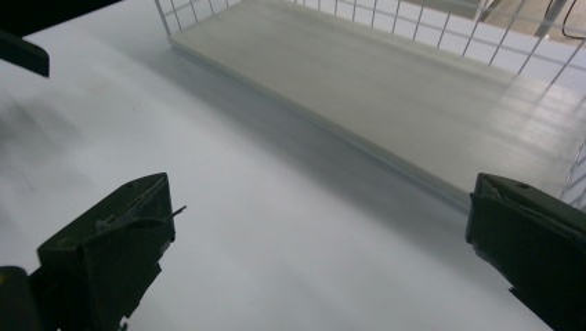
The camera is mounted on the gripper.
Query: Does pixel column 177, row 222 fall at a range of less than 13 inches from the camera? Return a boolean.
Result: true
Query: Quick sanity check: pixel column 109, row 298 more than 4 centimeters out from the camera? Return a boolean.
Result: true
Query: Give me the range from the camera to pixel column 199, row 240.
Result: About 19.9 centimeters from the camera.
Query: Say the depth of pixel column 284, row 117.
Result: The depth is 27.0 centimeters.
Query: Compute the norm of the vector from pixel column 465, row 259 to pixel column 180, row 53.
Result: My estimate is 34.6 centimeters.
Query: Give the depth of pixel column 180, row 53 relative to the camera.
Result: The camera is 35.0 centimeters from pixel column 180, row 53.
